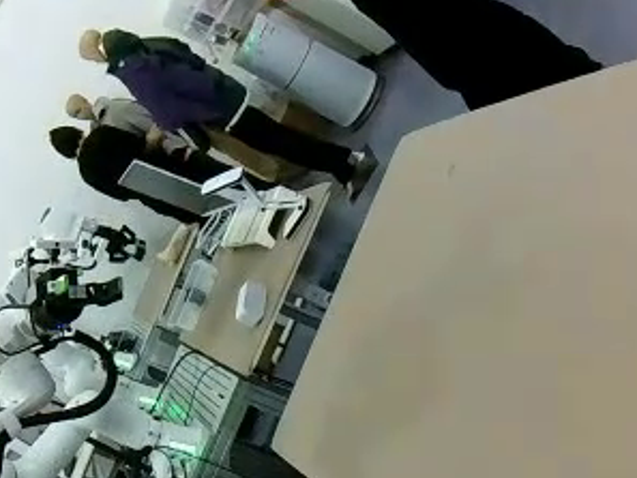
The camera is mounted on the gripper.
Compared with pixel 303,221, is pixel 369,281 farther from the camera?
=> no
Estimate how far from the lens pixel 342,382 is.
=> about 3.7 feet
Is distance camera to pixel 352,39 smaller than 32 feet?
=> yes
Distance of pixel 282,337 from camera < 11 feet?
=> yes
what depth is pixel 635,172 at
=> about 2.4 feet
